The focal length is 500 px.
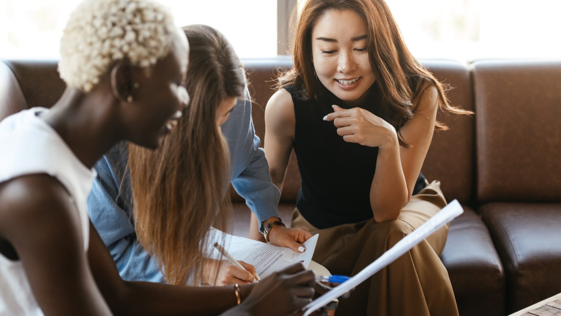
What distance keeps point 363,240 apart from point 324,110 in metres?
0.48

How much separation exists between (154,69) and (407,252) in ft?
3.06

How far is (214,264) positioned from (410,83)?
37.2 inches

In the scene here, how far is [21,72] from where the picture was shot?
2.06 m

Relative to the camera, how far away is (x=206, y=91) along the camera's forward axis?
95cm

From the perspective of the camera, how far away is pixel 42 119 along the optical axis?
68cm

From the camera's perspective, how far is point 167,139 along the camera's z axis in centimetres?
98

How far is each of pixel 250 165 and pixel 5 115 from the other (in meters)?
0.90

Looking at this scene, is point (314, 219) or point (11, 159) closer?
point (11, 159)

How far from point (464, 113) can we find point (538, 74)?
15.3 inches

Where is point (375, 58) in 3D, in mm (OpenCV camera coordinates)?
(295, -308, 1551)

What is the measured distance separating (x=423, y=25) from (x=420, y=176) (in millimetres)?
1099

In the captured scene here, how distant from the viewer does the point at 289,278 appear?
855 millimetres

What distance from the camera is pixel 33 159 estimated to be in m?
0.63

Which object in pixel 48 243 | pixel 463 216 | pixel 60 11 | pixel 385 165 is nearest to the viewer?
pixel 48 243

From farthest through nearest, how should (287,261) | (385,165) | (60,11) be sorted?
(60,11), (385,165), (287,261)

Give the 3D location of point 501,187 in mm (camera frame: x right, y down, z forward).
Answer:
(958, 127, 2164)

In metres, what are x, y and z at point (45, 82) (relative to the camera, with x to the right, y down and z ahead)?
(-0.97, -0.31, 2.06)

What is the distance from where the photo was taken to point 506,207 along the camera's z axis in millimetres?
2088

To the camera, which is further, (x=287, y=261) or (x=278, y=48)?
(x=278, y=48)

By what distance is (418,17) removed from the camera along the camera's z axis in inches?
104

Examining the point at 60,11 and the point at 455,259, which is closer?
the point at 455,259

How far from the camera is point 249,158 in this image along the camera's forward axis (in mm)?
1492
